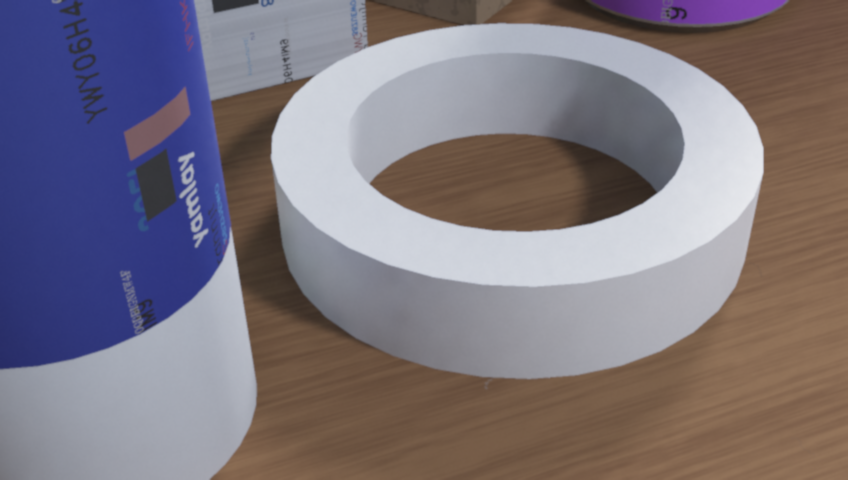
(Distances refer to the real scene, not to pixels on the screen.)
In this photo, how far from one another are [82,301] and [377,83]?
120mm

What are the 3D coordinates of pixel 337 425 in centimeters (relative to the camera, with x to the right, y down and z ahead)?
(-1.7, 3.5, 20.2)

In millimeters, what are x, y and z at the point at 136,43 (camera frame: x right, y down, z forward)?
(-39, -26, 143)

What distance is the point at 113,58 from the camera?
0.140 m

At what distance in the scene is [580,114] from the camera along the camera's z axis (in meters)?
0.275

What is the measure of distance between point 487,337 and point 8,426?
87 millimetres

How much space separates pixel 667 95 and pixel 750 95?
0.191 ft

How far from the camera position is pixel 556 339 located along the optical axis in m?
0.205

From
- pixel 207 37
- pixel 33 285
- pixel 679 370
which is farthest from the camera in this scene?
pixel 207 37

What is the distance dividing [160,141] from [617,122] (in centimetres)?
14.5

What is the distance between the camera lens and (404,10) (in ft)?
1.137

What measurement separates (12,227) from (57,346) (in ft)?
0.073

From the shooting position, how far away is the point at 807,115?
289 millimetres

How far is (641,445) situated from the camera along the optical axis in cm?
19.7

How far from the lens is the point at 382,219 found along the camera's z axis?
0.214 meters

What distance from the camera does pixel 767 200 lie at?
0.846ft

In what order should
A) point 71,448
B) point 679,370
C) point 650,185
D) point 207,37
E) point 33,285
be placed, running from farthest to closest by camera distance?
1. point 207,37
2. point 650,185
3. point 679,370
4. point 71,448
5. point 33,285

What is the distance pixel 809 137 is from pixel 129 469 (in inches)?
7.64

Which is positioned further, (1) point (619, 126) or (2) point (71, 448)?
(1) point (619, 126)

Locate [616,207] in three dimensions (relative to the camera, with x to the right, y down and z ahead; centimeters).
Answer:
(4.7, -0.8, 25.7)

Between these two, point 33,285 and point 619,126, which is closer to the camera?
point 33,285

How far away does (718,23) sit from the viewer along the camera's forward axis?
1.061 ft

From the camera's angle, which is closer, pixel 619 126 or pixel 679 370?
pixel 679 370
